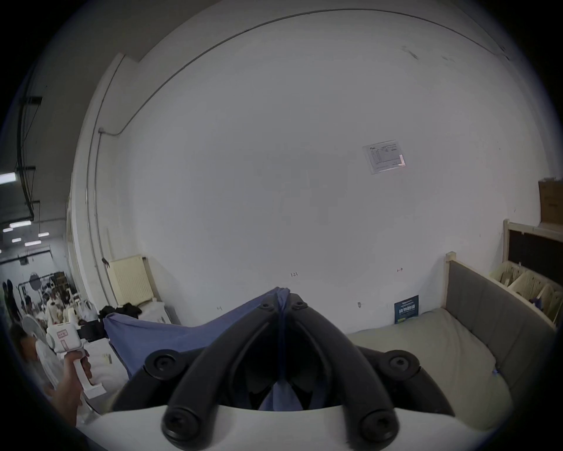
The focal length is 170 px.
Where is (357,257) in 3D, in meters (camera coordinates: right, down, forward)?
(0.421, 0.174, 0.847)

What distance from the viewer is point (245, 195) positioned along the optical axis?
0.987 metres

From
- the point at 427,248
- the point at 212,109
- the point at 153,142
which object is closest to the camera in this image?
the point at 427,248

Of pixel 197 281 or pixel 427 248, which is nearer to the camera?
pixel 427 248

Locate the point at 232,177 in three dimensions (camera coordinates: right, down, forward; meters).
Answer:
(-0.315, -0.306, 1.002)

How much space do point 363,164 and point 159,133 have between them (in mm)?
1788

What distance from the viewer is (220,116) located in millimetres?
1000

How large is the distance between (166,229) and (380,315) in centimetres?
171.4

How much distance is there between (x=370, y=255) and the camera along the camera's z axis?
82.9 centimetres

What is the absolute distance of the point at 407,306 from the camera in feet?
2.525

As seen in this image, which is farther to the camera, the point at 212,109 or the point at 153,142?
the point at 153,142

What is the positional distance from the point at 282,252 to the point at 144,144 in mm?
1848

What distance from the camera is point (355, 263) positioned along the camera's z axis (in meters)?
0.852

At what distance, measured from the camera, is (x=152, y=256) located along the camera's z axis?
4.277 ft

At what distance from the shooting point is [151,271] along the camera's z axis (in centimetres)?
133.5

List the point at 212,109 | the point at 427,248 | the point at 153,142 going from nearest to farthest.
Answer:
the point at 427,248, the point at 212,109, the point at 153,142

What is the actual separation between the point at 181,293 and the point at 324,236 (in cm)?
129.3

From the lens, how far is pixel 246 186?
0.982 m

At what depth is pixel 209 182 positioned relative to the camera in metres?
1.050

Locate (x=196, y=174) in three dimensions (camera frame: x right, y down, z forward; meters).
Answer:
(-0.624, -0.372, 1.077)

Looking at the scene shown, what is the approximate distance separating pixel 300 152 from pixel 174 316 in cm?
183.0

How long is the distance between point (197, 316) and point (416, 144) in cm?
204.6
